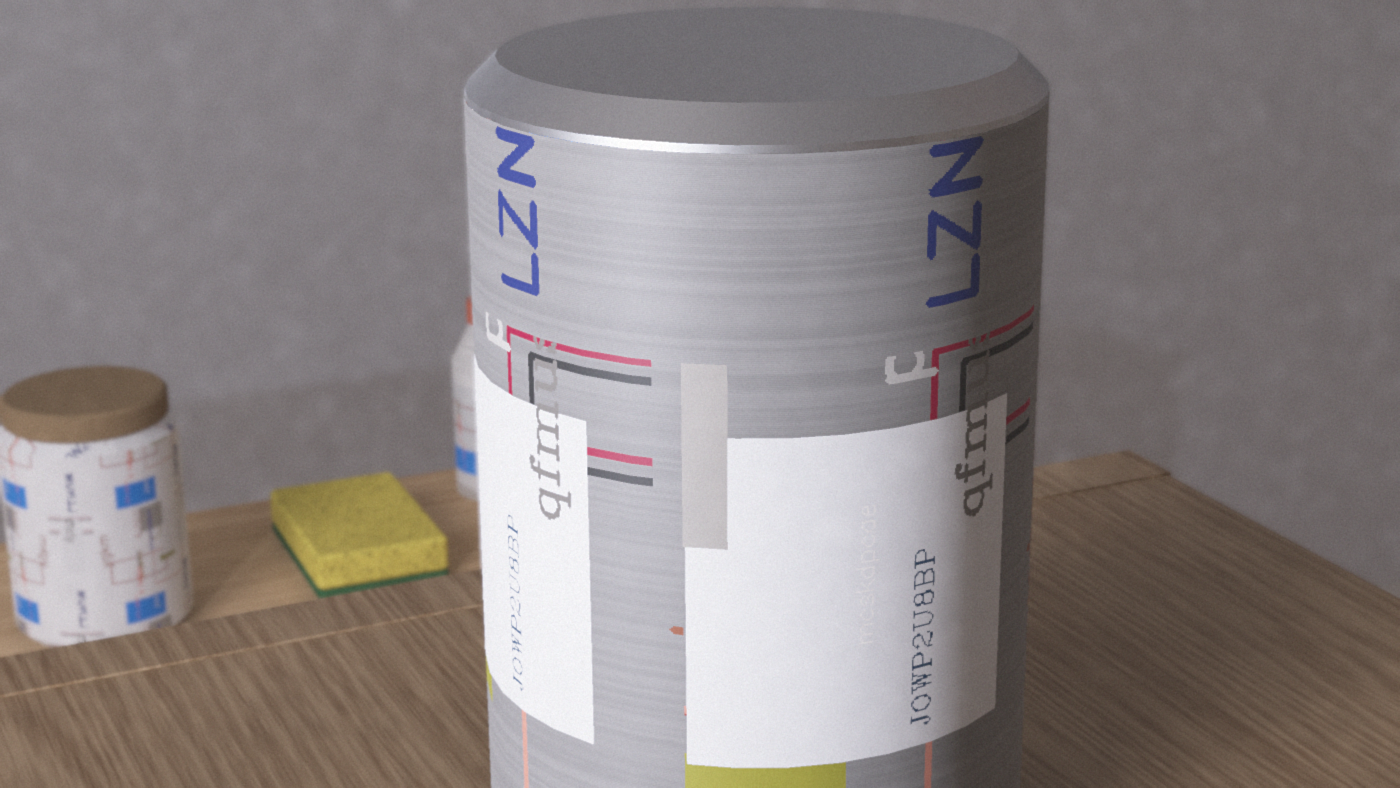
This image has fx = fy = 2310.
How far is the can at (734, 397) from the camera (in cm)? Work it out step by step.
Physical size ≈ 7.1 cm
Edge pixels: (476, 397), (1036, 397)
Size in pixels = 1036 − 476 = 560 px
Depth = focal length × physical size / size in pixels = 2310 × 7.1 / 560 = 29.3 cm
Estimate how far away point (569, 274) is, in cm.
27.2
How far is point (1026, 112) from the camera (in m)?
0.28
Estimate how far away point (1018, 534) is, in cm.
29.7
